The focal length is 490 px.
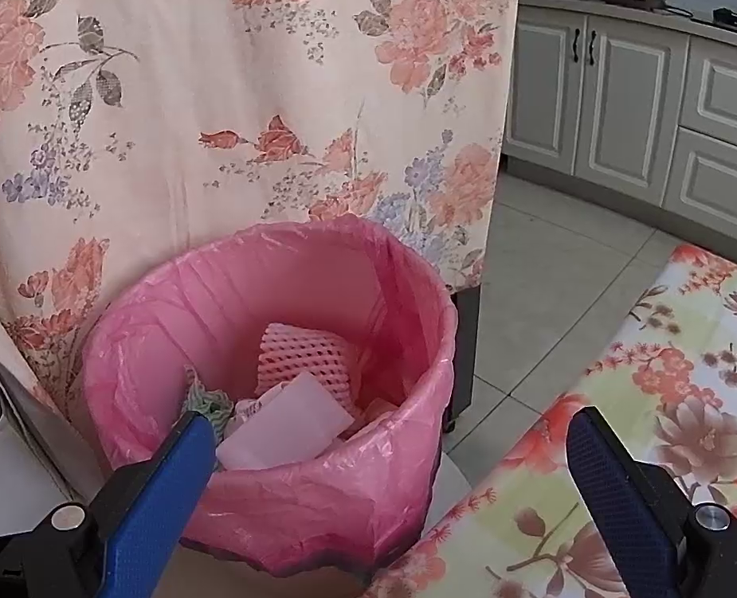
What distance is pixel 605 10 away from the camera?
1.311 m

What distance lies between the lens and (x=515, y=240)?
1606 millimetres

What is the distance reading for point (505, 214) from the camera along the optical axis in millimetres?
1754

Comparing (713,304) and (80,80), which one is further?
(713,304)

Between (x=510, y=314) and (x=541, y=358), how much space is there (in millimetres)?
182

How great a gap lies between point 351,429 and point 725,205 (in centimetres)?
159.9

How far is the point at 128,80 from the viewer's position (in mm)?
313

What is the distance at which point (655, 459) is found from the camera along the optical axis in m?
0.265

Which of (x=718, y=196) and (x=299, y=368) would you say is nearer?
(x=299, y=368)

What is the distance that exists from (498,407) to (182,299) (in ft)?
2.814

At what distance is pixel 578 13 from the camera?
1.388 metres

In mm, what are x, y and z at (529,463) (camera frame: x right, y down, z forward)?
(98, 102, 279)

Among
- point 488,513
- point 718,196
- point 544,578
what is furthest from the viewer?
point 718,196

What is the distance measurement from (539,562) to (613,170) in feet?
5.621

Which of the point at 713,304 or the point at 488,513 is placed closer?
the point at 488,513

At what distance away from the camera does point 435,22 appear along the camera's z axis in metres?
0.475

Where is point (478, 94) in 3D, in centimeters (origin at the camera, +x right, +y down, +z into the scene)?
(13.7, -25.9, 57.3)

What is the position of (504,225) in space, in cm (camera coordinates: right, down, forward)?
(48.2, -26.0, 168.7)

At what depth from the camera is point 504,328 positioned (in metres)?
1.269

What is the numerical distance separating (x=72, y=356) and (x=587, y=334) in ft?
3.948

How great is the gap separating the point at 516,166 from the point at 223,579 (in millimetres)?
1948

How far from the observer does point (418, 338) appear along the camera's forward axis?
35.2 cm

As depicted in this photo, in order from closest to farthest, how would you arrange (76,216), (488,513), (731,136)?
(488,513) → (76,216) → (731,136)
